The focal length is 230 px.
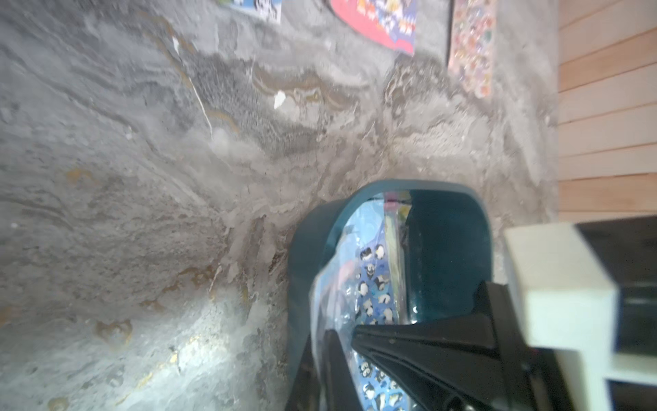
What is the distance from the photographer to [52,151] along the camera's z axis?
10.3 centimetres

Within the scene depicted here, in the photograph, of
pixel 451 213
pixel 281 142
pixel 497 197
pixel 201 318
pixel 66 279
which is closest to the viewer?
pixel 66 279

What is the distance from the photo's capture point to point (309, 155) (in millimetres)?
171

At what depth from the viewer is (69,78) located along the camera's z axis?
106mm

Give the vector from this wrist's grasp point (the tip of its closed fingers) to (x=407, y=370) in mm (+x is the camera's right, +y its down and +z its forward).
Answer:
(51, 39, 43)

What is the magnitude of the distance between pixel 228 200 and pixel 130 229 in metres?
0.049

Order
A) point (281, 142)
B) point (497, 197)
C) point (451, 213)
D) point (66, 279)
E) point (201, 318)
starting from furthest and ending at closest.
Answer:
point (497, 197) > point (451, 213) > point (281, 142) > point (201, 318) > point (66, 279)

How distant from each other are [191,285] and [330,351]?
94 mm

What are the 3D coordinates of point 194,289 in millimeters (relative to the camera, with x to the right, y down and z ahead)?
(-74, 43, 133)

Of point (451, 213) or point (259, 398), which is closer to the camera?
point (259, 398)

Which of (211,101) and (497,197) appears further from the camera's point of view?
(497,197)

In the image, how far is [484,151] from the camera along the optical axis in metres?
0.308

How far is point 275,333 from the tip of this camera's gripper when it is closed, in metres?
0.077

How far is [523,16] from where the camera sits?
14.46 inches

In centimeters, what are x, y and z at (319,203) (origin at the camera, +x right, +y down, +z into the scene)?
(-0.2, -0.4, 17.5)

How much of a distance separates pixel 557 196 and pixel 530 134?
183 mm

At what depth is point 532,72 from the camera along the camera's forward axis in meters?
0.392

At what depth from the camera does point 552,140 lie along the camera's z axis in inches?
17.58

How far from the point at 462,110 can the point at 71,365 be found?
381 mm

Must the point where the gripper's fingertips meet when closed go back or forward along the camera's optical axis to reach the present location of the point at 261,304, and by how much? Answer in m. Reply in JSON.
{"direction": "forward", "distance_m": 0.058}

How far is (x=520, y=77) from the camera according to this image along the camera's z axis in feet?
1.197

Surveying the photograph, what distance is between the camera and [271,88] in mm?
155

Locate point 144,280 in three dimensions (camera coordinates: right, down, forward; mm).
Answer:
(-94, 34, 121)

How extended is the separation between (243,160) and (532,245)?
15.0 cm

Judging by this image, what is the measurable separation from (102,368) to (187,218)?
78 mm

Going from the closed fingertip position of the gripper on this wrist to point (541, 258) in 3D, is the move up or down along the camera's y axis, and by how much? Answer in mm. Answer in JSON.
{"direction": "up", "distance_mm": 34}
